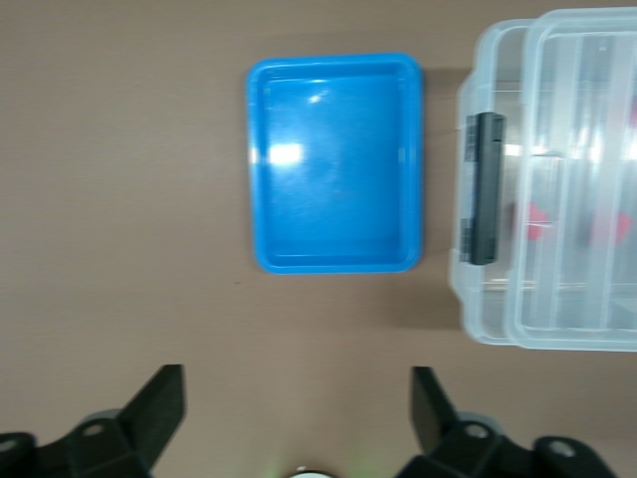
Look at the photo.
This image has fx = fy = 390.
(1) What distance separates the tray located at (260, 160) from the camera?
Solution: 60.9cm
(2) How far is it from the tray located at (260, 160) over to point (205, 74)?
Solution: 16.5cm
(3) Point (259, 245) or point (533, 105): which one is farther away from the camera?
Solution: Point (259, 245)
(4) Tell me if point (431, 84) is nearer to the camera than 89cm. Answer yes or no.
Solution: Yes
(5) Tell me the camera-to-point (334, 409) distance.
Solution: 68.7cm
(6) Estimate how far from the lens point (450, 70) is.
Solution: 59.6cm
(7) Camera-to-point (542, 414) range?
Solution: 67.2cm
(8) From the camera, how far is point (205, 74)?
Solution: 61.2cm
